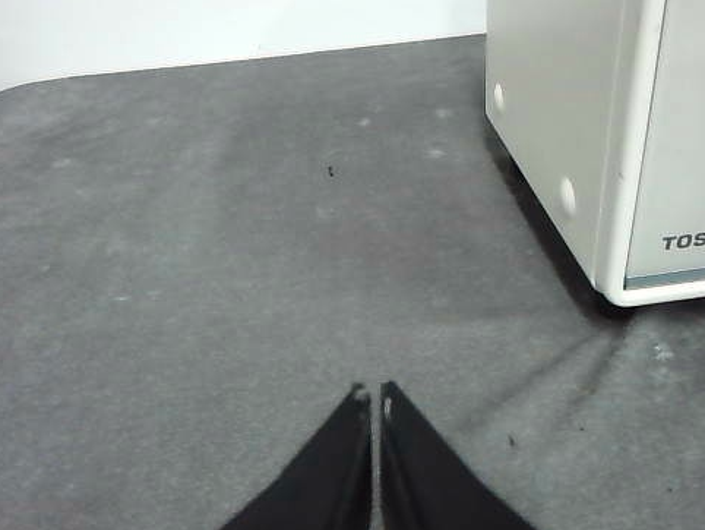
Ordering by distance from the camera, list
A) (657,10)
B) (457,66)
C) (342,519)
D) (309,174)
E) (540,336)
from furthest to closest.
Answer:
(457,66) → (309,174) → (540,336) → (657,10) → (342,519)

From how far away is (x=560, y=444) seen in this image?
0.825ft

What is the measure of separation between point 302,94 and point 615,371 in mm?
400

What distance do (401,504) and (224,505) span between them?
18.1cm

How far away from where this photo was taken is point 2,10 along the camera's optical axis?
0.657m

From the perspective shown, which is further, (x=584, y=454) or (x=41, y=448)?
(x=41, y=448)

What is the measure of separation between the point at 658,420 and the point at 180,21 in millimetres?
589

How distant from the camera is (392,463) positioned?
0.298 ft

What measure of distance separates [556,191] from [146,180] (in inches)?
11.63

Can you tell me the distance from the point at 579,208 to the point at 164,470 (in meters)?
0.199

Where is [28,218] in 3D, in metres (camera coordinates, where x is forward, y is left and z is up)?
(0.448, 0.213, 0.031)

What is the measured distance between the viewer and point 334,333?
12.56 inches

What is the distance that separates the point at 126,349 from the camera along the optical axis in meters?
0.326

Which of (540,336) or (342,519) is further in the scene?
(540,336)

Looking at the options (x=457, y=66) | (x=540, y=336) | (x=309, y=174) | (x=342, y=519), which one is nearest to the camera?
(x=342, y=519)

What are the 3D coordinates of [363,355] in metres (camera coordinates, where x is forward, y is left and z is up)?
(0.304, -0.005, -0.041)

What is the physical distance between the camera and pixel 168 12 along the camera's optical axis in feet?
2.174

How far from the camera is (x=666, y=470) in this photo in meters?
0.237

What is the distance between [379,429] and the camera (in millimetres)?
231

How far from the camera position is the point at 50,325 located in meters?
0.349

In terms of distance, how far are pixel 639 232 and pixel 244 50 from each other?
0.530 meters

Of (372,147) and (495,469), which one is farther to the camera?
(372,147)

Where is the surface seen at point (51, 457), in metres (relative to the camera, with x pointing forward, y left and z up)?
(0.276, 0.121, -0.077)
